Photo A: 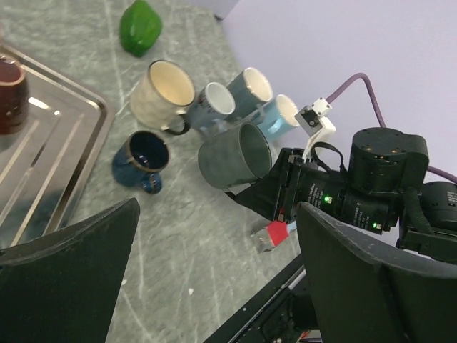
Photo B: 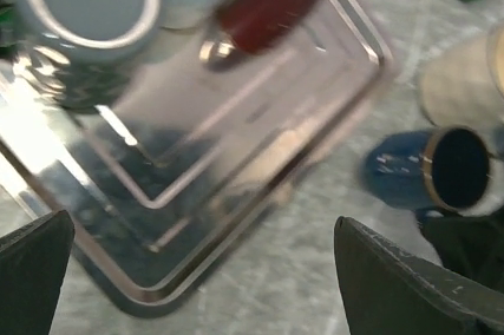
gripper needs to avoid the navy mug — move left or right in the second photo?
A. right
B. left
B

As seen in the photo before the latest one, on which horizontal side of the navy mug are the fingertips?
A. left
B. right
B

